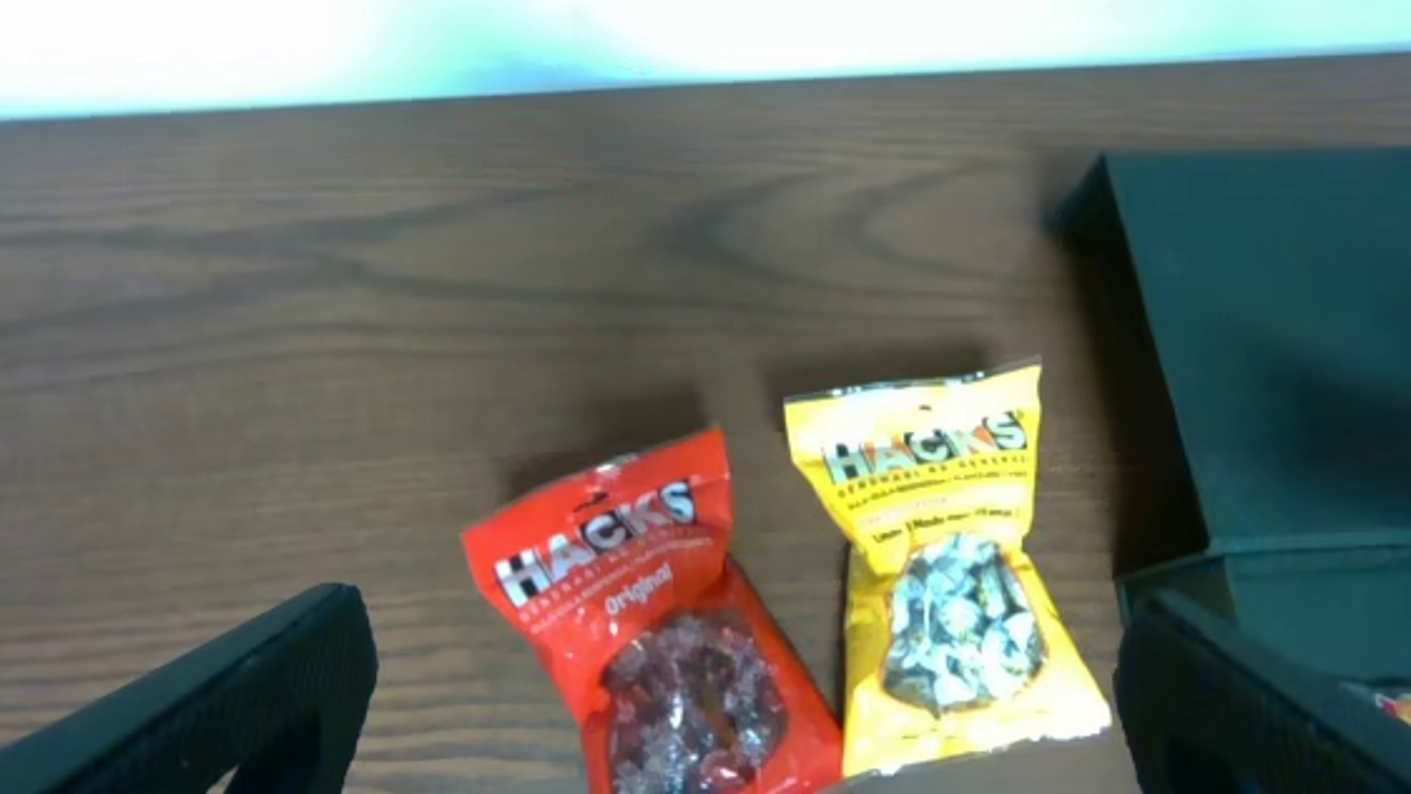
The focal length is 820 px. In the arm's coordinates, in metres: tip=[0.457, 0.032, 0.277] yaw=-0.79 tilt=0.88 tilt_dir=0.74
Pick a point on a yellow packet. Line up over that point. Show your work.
Yellow packet: at (970, 682)
Where the gripper would land: (702, 684)
Error right in the picture ≈ 0.110 m
Error up in the picture ≈ 0.002 m
Picture right, in the arm's axes = (cos(yaw), sin(yaw)) = (cos(-0.79), sin(-0.79)) = (0.704, -0.710)
Picture up, in the arm's axes = (-sin(yaw), cos(yaw)) = (0.710, 0.704)
Move = error right × picture right + error up × picture up = 0.110 × (0.704, -0.710) + 0.002 × (0.710, 0.704) = (0.079, -0.077) m
Target = tip + move = (0.457, 0.032) + (0.079, -0.077) = (0.536, -0.045) m
Distance to move = √(0.079² + (-0.077)²) = 0.110 m
Lined up to begin with (within 0.02 m)? 0.110 ≥ 0.02, so no
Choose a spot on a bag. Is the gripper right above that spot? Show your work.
Bag: at (601, 566)
Where the gripper would land: (702, 684)
Error right in the picture ≈ -0.042 m
Error up in the picture ≈ 0.043 m
Picture right, in the arm's axes = (cos(yaw), sin(yaw)) = (cos(-0.79), sin(-0.79)) = (0.704, -0.710)
Picture up, in the arm's axes = (-sin(yaw), cos(yaw)) = (0.710, 0.704)
Move = error right × picture right + error up × picture up = -0.042 × (0.704, -0.710) + 0.043 × (0.710, 0.704) = (0.001, 0.060) m
Target = tip + move = (0.457, 0.032) + (0.001, 0.060) = (0.458, 0.092) m
Distance to move = √(0.001² + 0.060²) = 0.060 m
Lined up (within 0.02 m)? 0.060 ≥ 0.02, so no
